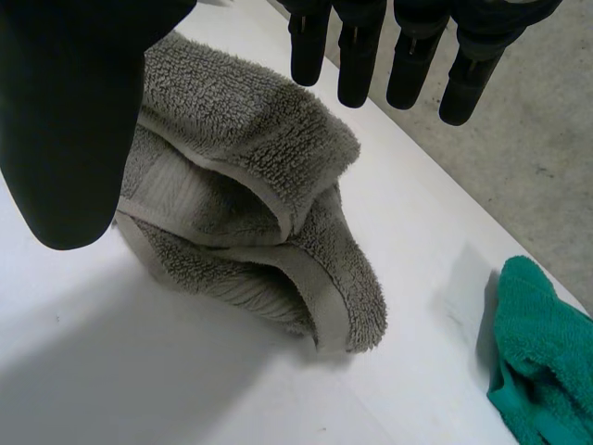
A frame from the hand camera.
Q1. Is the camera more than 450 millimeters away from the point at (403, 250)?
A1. No.

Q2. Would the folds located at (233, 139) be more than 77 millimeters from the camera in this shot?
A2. Yes.

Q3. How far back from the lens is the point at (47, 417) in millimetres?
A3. 128 millimeters.

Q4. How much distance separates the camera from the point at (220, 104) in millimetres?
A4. 188 millimeters.

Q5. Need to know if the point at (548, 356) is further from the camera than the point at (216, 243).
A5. Yes.

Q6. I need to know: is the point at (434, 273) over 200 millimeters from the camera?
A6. Yes.

